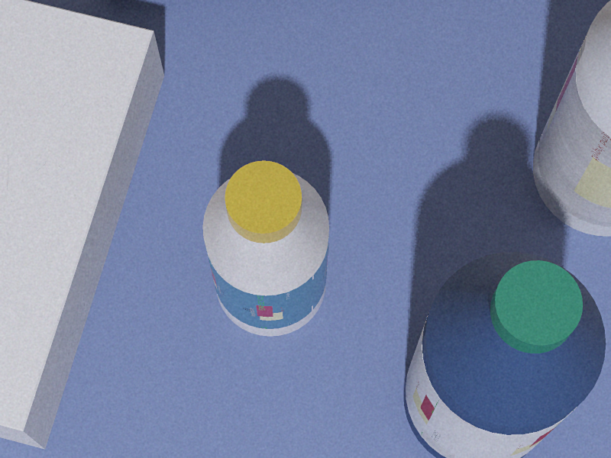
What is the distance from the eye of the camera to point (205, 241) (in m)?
0.567

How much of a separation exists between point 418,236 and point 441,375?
0.157m

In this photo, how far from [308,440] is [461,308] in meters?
0.154

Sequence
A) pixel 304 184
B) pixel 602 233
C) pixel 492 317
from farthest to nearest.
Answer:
pixel 602 233
pixel 304 184
pixel 492 317

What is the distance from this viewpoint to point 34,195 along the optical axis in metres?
0.611

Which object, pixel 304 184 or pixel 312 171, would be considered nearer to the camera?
pixel 304 184

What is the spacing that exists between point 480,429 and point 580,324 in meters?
0.061

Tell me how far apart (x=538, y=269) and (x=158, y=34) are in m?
0.292

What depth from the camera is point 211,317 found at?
64.9 centimetres

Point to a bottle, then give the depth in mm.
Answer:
(267, 248), 547 mm

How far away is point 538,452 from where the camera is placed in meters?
0.630

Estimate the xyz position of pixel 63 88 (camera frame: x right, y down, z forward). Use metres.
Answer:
(-0.111, -0.064, 0.627)

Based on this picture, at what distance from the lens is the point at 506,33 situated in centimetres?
69.3

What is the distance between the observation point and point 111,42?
0.634 m

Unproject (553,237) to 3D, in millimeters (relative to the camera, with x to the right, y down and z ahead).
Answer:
(119, 4, 661)

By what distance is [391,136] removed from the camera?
0.676 meters

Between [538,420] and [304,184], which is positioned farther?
[304,184]

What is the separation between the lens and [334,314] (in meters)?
0.649
